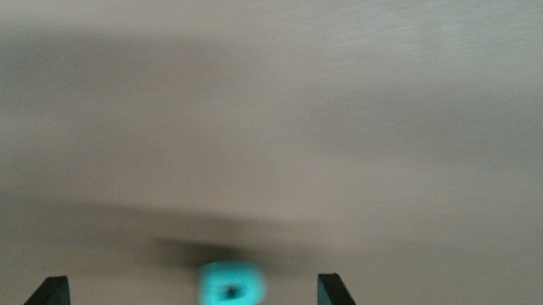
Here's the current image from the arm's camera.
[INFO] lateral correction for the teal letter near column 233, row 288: Right 16 mm.
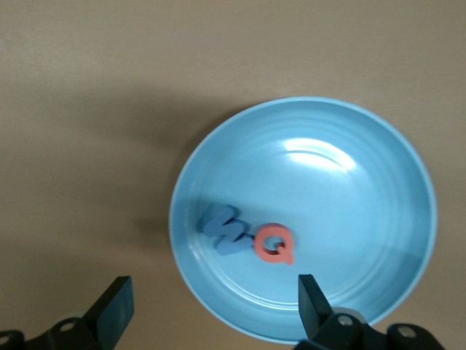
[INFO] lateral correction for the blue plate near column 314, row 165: Right 75 mm.
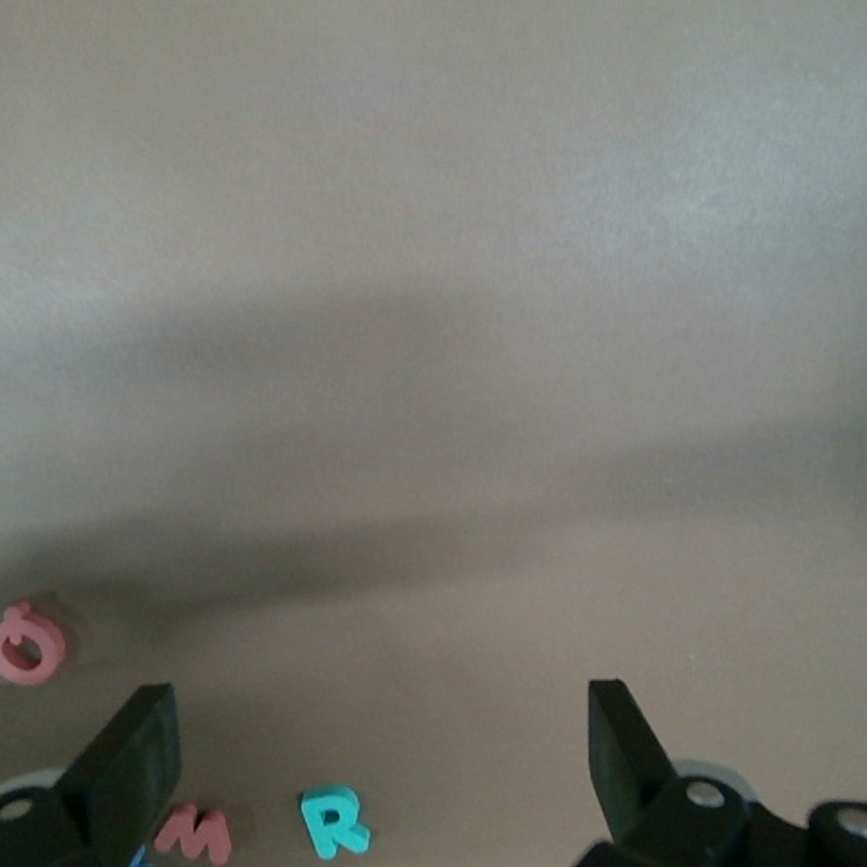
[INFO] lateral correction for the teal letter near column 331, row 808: Left 34 mm.
